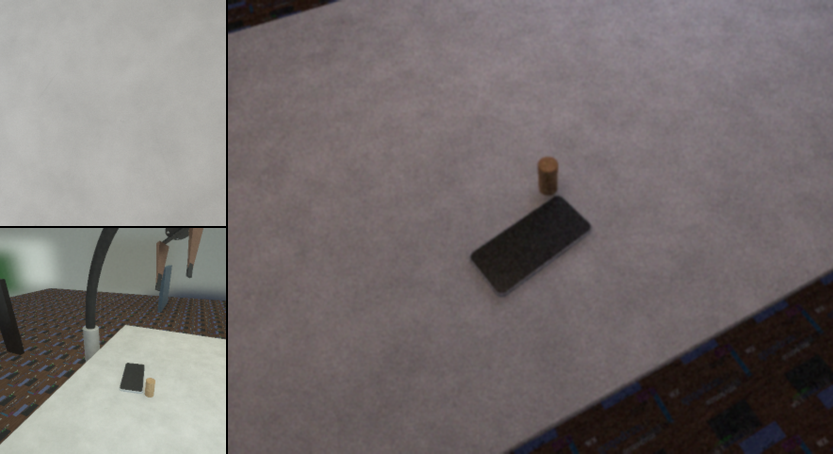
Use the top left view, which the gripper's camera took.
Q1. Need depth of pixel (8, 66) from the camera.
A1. Roughly 54.8 cm

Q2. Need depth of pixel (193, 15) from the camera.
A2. Roughly 50.2 cm

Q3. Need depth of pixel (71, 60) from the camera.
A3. Roughly 52.8 cm

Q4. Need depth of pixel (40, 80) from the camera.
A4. Roughly 53.3 cm

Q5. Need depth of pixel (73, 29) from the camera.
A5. Roughly 53.6 cm

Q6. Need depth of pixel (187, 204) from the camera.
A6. Roughly 46.3 cm

